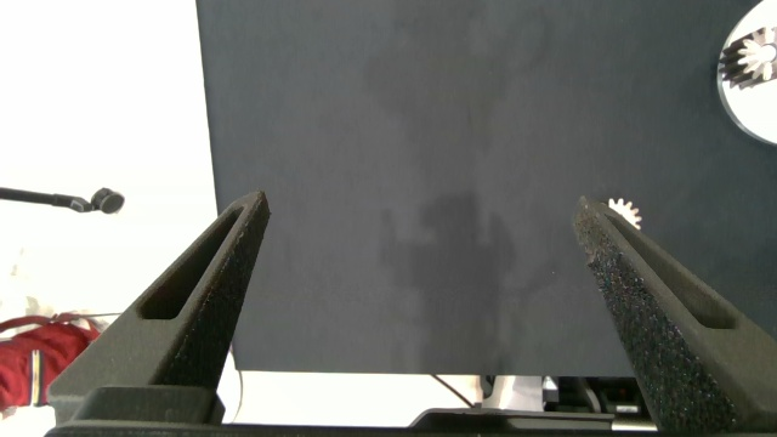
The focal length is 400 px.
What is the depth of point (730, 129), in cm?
35.3
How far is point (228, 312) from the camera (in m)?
0.09
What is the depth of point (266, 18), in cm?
41.3
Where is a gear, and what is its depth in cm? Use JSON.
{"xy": [748, 56], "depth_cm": 31.6}
